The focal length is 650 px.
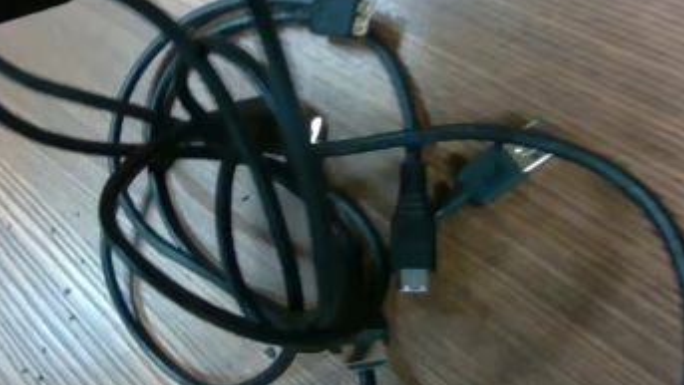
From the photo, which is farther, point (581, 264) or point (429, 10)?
point (429, 10)

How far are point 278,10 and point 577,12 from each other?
0.359ft

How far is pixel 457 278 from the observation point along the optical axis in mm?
235

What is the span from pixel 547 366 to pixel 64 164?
0.790ft

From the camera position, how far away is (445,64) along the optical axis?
0.786ft

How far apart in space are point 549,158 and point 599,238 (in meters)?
0.029

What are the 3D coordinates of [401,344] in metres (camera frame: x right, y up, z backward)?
(0.021, -0.056, -0.243)

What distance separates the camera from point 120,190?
0.286m

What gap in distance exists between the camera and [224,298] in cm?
27.5

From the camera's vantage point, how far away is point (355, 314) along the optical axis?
0.765 ft

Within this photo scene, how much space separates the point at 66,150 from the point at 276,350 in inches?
6.05

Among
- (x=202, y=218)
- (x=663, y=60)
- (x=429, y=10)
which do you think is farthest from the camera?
(x=202, y=218)

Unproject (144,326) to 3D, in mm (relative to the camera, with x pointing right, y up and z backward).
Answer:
(-93, -63, -294)

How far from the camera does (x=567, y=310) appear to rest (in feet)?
0.725

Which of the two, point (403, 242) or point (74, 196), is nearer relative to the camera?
point (403, 242)

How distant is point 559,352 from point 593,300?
20 mm

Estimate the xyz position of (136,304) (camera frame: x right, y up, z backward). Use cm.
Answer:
(-9.8, -5.3, -29.6)

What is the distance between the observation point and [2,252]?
33.8 cm

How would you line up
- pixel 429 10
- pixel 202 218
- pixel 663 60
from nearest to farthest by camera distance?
pixel 663 60, pixel 429 10, pixel 202 218

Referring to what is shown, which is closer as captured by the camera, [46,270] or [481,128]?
[481,128]

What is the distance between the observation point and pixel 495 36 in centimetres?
23.3

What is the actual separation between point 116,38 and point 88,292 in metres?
0.127

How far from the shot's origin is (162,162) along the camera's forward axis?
0.285 meters
